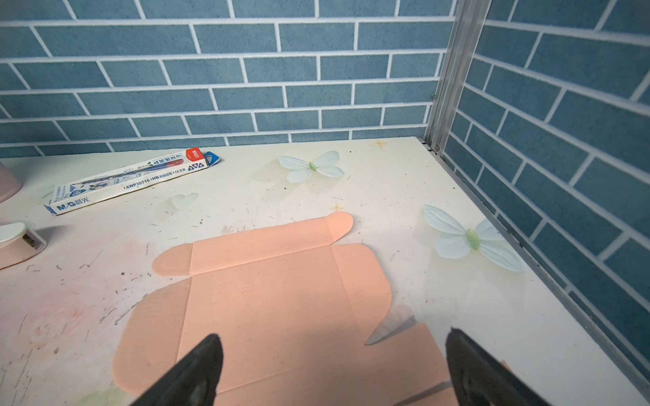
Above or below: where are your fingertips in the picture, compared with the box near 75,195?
Below.
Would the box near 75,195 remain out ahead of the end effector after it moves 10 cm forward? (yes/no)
Yes.
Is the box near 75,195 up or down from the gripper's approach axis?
Down.
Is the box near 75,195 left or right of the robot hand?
Left.
